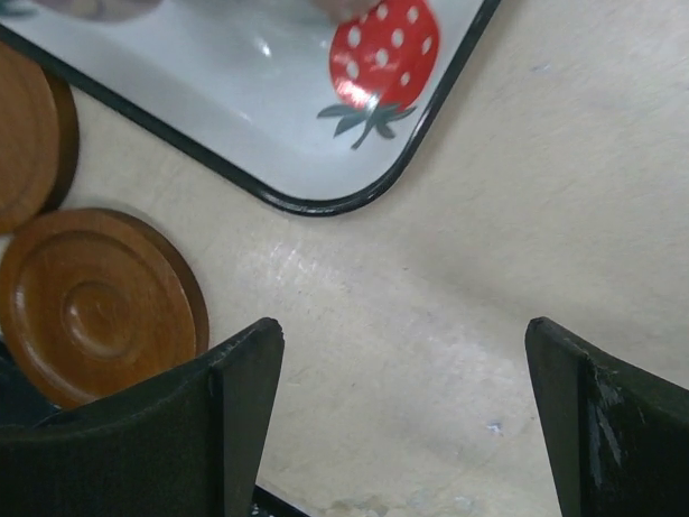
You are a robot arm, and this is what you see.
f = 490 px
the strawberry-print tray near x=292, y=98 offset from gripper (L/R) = left by 4.6 cm
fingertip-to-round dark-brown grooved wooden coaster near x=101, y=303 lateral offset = left by 14.9 cm
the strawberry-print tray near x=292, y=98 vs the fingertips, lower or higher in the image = higher
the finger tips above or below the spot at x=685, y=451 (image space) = above
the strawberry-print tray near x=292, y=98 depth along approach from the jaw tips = 10.0 cm
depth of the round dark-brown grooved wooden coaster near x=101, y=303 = 23.6 cm
